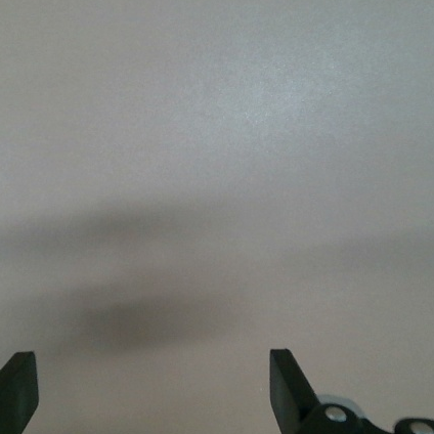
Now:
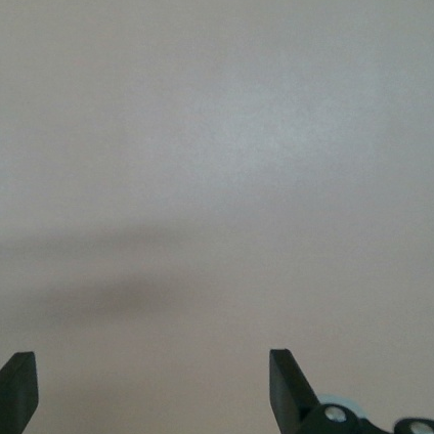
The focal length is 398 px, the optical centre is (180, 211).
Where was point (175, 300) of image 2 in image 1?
[177, 348]
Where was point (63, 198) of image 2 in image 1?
out of view
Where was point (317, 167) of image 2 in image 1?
[402, 98]
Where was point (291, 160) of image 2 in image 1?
[354, 90]
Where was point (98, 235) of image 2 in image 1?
[36, 254]
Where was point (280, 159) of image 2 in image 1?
[336, 90]
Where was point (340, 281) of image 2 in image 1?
out of view
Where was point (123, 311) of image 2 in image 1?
[92, 374]
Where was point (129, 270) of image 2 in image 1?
[94, 307]
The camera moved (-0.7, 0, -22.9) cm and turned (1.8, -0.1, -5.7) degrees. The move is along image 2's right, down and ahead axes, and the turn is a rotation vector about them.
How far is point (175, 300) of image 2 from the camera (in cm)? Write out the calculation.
Match in image 1: (177, 348)
Lens distortion: small
Without the rotation = (177, 348) rotated by (-1.8, 0.1, 5.7) degrees = (163, 361)
Parallax in y = 361 - 300 = 61 px
Pixels from centre = 361 - 211 = 150 px
Depth = (focal length * move down - pixels from centre * move ahead) / parallax = (398 * 0 - 150 * (-22.9)) / 61 = (0 - (-3435)) / 61 = 3435 / 61 = 56.3 cm
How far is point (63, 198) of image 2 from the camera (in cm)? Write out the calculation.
Match in image 1: out of view, so can't triangulate
Depth by eye ~ 55.0 cm
